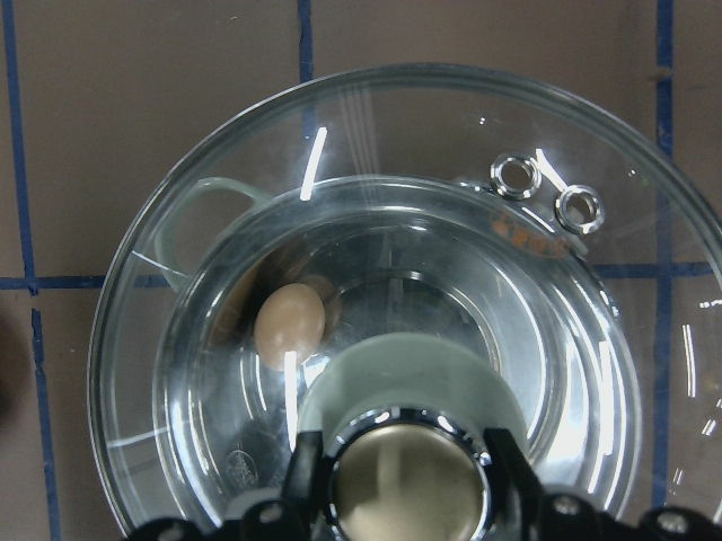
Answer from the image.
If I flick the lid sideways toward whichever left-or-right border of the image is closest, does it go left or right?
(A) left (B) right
B
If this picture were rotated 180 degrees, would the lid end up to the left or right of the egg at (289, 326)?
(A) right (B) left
B
